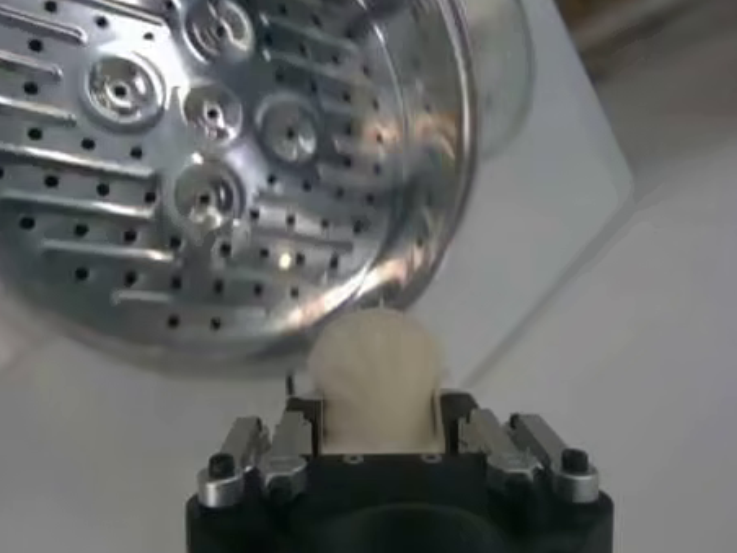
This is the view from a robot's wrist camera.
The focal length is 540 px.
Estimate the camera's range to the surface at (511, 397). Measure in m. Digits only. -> 0.533
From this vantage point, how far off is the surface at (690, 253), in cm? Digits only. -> 58.8
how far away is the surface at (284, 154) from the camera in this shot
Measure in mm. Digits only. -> 338
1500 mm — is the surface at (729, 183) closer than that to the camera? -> yes
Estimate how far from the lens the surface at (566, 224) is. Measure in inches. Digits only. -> 26.4
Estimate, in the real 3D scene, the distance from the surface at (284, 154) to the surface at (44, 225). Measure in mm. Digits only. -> 140
